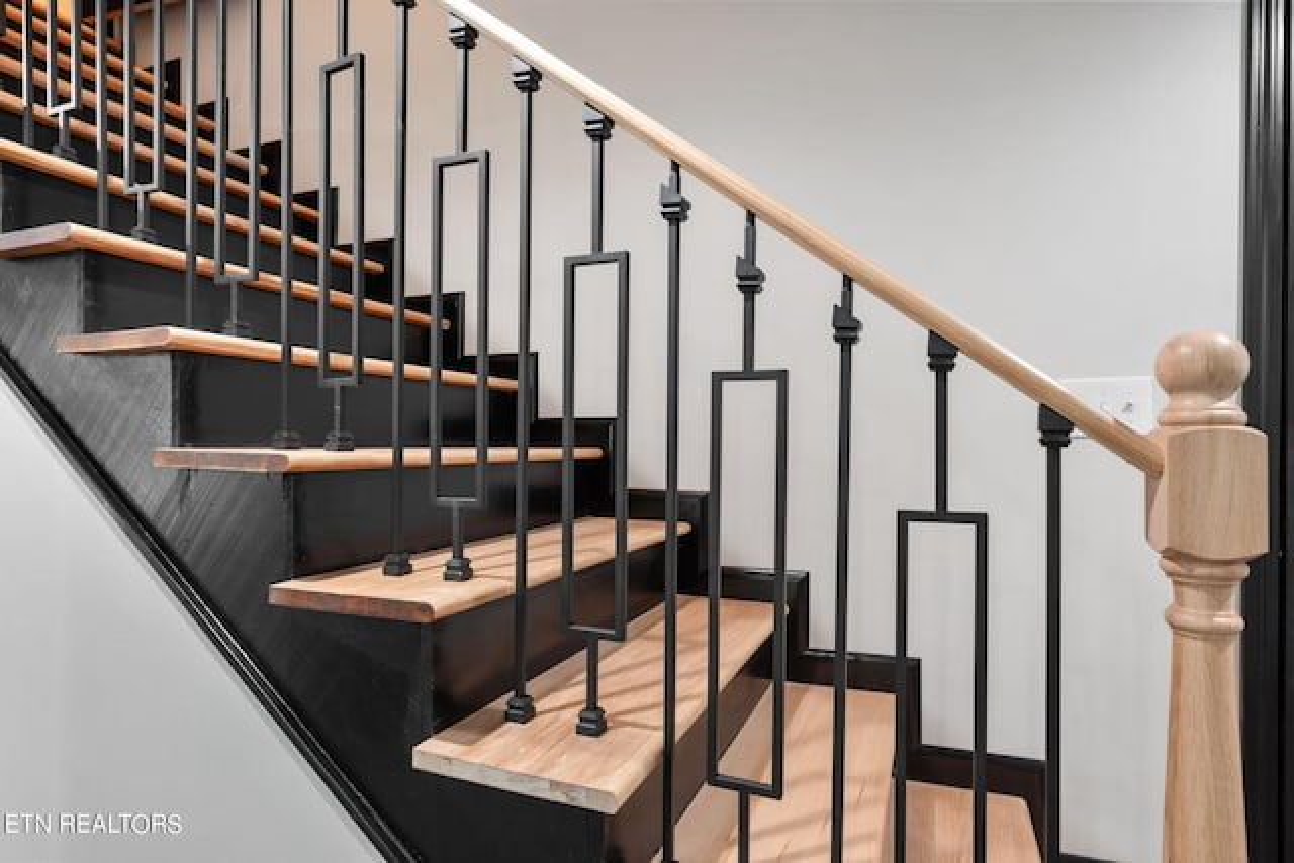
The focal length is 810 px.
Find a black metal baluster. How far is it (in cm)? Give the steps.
Location: (522, 397)
Edges: (522, 63), (522, 718)
Size in the image = 718 - 63 = 655 px
Physical size ~ 93.0 cm
Depth = focal length * physical size / size in the image = 810 * 93.0 / 655 = 115.0 cm
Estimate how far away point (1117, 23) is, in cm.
172.6
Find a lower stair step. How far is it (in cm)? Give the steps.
Location: (459, 595)
Edges: (273, 603), (690, 526)
Size in the image = sqrt((690 - 273)**2 + (603 - 526)**2) = 424 px
Physical size ~ 60.0 cm
Depth = focal length * physical size / size in the image = 810 * 60.0 / 424 = 114.6 cm
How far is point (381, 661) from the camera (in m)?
1.127
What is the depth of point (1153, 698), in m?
1.711
